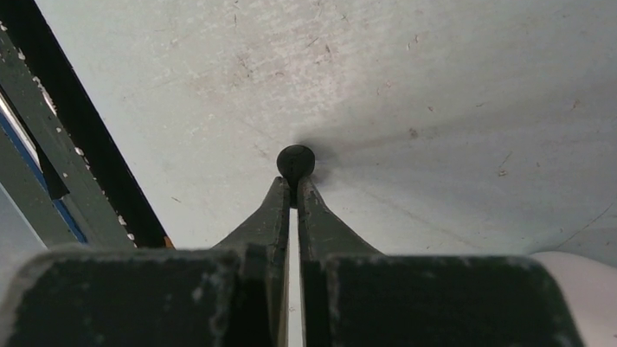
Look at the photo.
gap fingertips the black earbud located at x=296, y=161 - 10 mm
